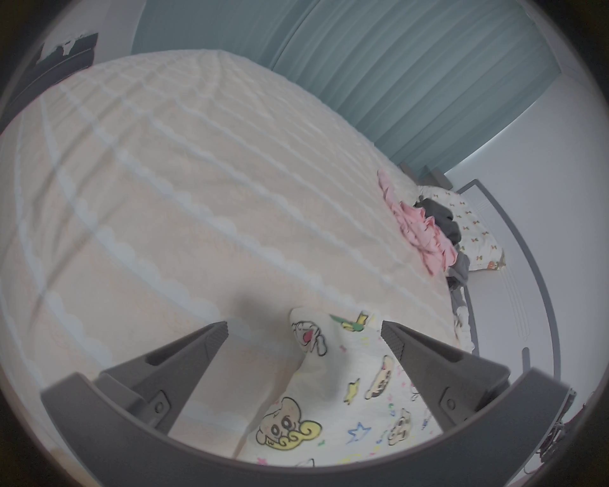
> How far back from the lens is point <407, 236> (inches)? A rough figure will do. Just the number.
17
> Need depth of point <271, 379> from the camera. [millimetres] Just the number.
117
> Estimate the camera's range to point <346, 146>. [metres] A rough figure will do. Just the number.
0.52
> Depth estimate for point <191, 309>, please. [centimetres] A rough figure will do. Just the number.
11
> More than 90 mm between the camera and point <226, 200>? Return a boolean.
True
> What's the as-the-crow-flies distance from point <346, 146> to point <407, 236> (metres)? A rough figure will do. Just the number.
0.37
